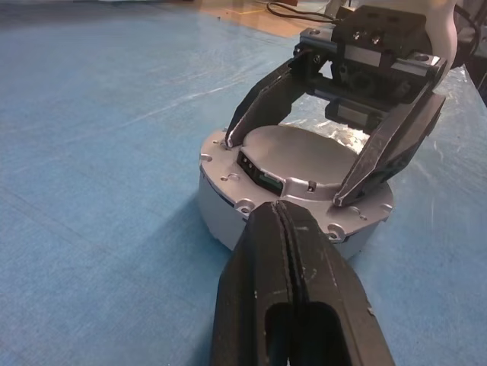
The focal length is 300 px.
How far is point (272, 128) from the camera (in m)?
0.160
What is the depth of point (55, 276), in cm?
12.2
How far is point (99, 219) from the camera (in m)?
0.150
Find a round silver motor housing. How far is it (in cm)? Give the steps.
Location: (305, 165)
Edges: (199, 182), (393, 198)
Span in the image = √((393 - 199)² + (198 - 182)²) = 195 px
True span ≈ 8.6 cm
Distance from the camera = focal length · true span / span in the image = 300 · 8.6 / 195 = 13.2 cm
